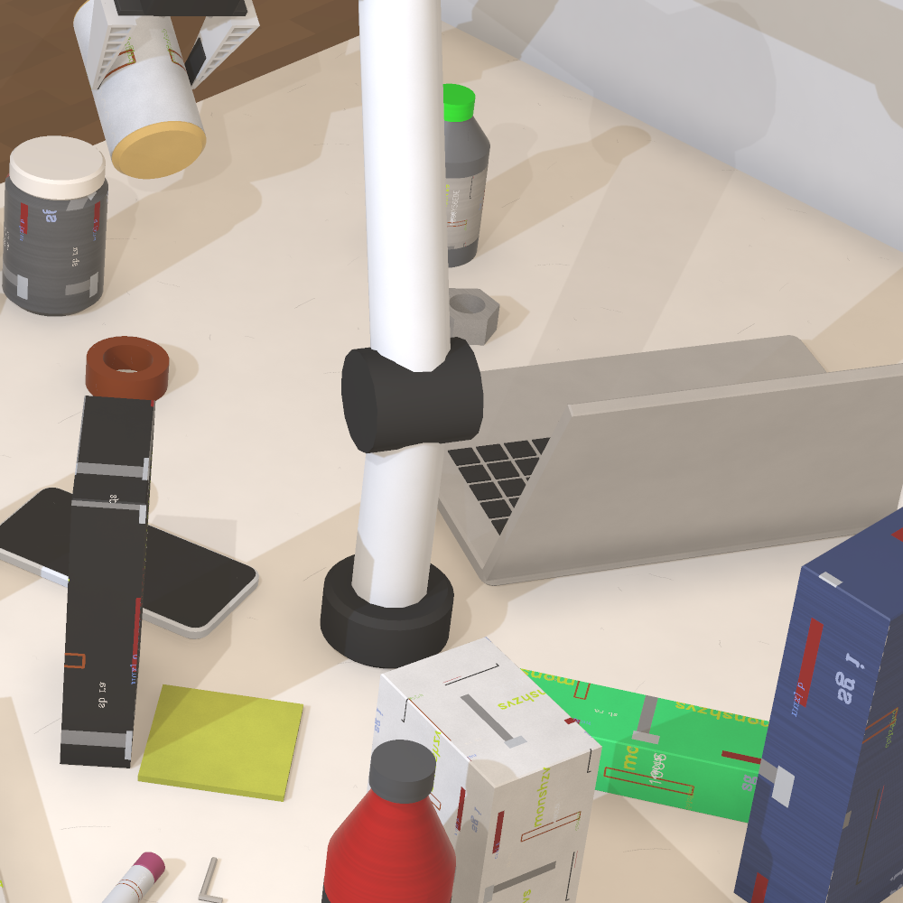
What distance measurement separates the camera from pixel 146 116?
2.134m

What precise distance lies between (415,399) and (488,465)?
0.258 m

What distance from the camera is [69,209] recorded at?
6.694 ft

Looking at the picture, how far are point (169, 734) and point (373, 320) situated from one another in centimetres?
25.4

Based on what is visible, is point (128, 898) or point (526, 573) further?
point (526, 573)

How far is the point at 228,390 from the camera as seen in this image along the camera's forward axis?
204.1 centimetres

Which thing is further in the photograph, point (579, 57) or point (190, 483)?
point (579, 57)

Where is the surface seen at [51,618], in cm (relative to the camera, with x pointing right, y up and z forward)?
(-23.0, -9.6, 182.9)

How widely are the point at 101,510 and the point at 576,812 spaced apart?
11.46 inches

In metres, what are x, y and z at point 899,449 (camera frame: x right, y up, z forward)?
(0.267, 0.001, 1.890)

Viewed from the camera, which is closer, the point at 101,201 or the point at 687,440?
the point at 687,440

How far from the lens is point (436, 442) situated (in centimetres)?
175.6

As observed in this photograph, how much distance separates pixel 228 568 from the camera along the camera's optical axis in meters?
1.872

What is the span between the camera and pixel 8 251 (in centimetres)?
207.3

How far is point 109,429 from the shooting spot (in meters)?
1.678

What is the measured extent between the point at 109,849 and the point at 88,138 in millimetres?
2350

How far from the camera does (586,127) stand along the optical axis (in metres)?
2.381
